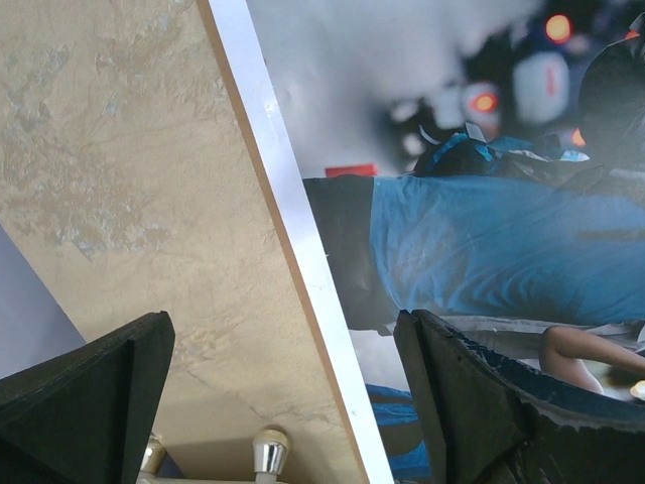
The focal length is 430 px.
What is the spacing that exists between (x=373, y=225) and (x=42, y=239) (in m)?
0.218

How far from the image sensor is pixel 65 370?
8.8cm

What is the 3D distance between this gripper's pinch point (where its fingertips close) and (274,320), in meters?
0.112

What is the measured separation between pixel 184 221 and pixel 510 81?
0.572 ft

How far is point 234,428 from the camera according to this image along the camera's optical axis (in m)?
0.310

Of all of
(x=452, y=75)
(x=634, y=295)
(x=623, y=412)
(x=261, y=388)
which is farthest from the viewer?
(x=261, y=388)

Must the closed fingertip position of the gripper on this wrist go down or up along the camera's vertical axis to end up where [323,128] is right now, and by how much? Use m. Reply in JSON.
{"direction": "up", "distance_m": 0.078}

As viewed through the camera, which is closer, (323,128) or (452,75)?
(452,75)

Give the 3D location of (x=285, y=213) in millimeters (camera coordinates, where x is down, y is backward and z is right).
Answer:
(-15, -222, -19)

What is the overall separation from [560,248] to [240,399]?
219 mm

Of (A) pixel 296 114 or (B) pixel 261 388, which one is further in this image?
(B) pixel 261 388

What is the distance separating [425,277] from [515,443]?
145 millimetres

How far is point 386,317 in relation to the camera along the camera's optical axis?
23.2 centimetres

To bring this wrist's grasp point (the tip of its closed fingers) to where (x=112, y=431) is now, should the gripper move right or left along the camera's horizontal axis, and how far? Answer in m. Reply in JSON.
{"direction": "left", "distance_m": 0.039}

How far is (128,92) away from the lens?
216 millimetres

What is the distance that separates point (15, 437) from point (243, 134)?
165mm

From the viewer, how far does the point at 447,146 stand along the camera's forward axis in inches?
7.36

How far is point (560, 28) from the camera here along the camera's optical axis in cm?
15.9

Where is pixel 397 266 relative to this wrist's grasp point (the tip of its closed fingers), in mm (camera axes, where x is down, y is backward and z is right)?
(-14, -71, 49)

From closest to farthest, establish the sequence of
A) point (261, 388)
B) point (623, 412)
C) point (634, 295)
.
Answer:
point (623, 412) → point (634, 295) → point (261, 388)

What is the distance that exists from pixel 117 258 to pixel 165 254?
3.7 cm

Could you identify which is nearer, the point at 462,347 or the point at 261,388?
the point at 462,347

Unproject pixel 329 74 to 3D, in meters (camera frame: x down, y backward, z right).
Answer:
(-0.072, -0.186, 0.003)

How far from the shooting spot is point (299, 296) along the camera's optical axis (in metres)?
0.244

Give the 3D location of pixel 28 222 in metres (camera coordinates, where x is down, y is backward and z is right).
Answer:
(-0.013, -0.273, -0.190)

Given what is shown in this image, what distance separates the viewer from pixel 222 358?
28.1 centimetres

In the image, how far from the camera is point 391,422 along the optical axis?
10.38 inches
